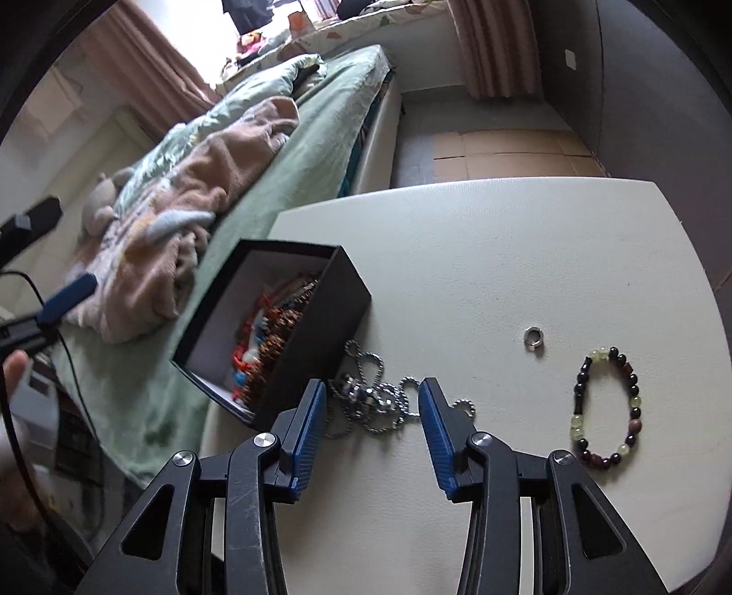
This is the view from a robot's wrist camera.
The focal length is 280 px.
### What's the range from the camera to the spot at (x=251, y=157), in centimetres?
approximately 38.1 cm

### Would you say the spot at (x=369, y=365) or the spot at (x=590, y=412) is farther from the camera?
the spot at (x=369, y=365)

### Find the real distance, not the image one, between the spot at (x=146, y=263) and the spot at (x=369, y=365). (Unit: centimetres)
approximately 32.7 cm

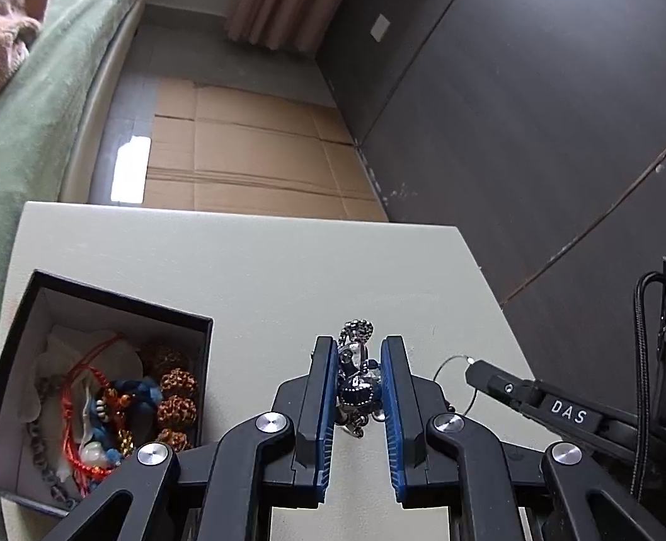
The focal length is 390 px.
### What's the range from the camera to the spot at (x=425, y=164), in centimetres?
approximately 98.5 cm

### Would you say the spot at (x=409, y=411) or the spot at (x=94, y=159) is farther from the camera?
the spot at (x=94, y=159)

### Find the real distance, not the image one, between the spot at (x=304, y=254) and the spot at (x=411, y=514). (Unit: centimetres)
approximately 21.8 cm

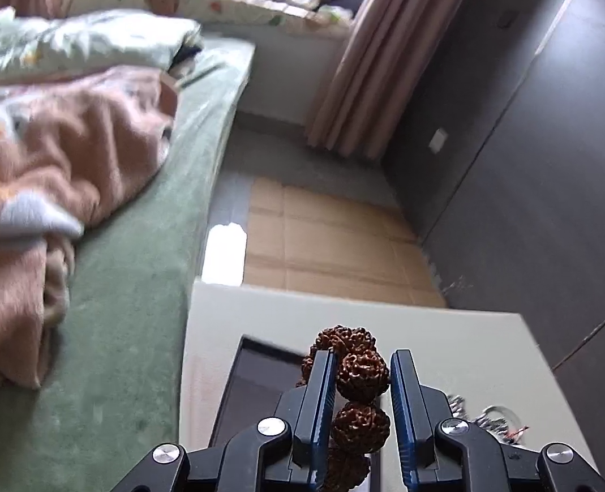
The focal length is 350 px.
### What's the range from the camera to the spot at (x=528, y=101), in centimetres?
approximately 85.1 cm

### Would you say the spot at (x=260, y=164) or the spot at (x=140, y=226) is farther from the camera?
the spot at (x=260, y=164)

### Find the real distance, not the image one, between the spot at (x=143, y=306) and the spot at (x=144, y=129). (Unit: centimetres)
approximately 24.1 cm

